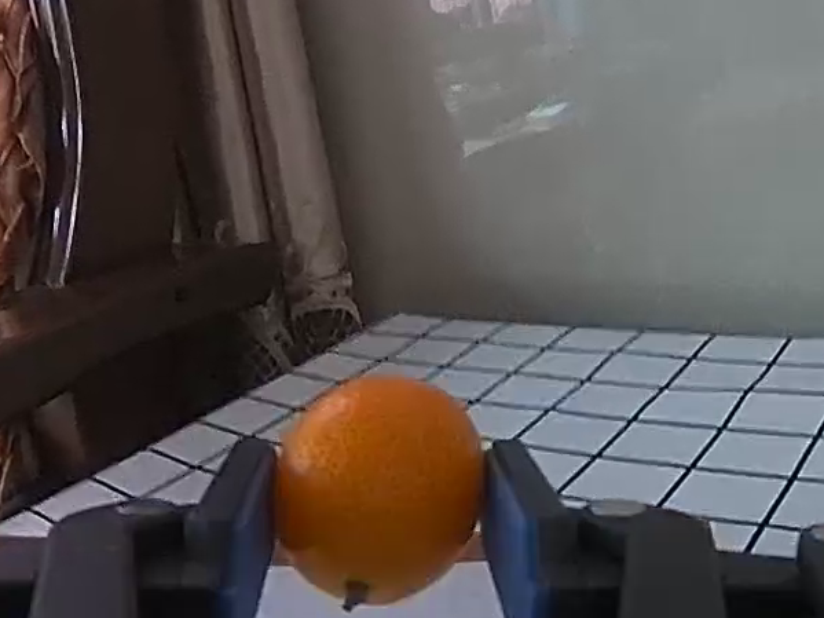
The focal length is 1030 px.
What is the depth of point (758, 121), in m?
0.562
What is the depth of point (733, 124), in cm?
57.1
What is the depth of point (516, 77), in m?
0.656
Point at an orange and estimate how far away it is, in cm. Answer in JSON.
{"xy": [377, 476], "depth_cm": 12.6}
